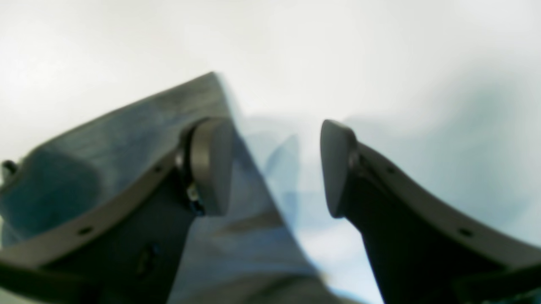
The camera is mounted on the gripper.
Give an estimate of the distance between point (137, 89) and point (465, 194). In cm, please. No need to be exact. -> about 22 centimeters
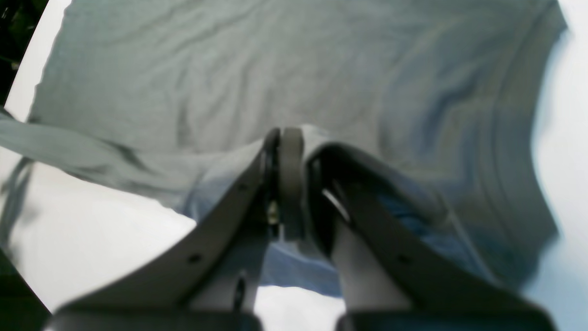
Give an estimate of the distance between point (392, 127) and point (438, 34). In cm, please. No need to be exact. -> about 9 centimeters
